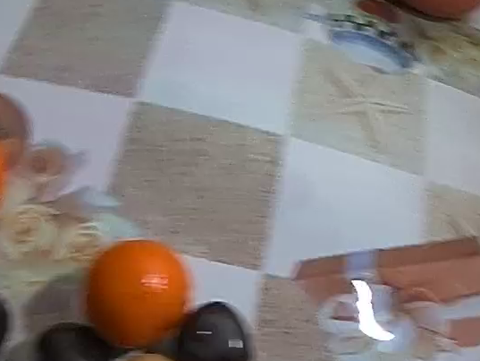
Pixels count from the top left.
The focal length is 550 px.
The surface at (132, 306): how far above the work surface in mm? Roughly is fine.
~29 millimeters
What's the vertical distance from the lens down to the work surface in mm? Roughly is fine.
~195 millimeters
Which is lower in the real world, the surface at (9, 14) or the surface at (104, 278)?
the surface at (9, 14)
